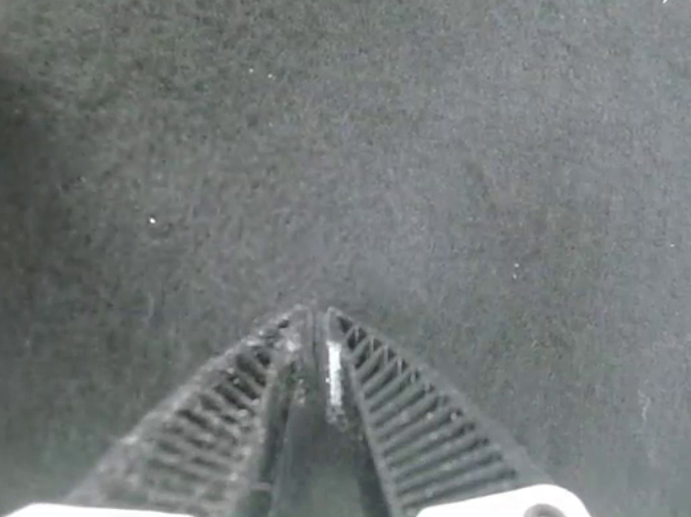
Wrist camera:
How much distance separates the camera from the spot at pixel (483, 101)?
6.8 in or so.

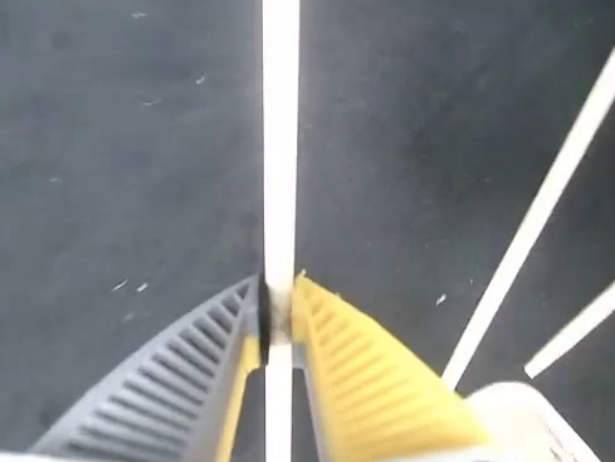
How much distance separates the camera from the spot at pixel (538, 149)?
7.8 in or so.

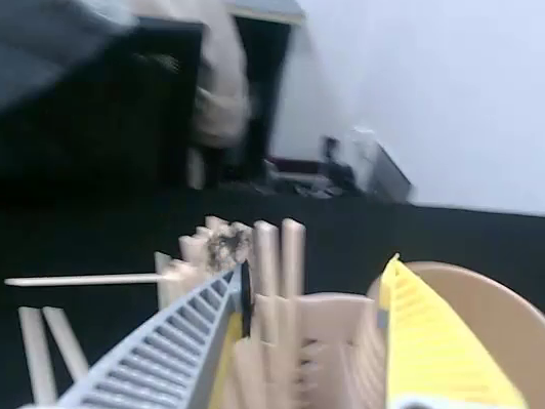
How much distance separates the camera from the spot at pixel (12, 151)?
18.5 in or so.

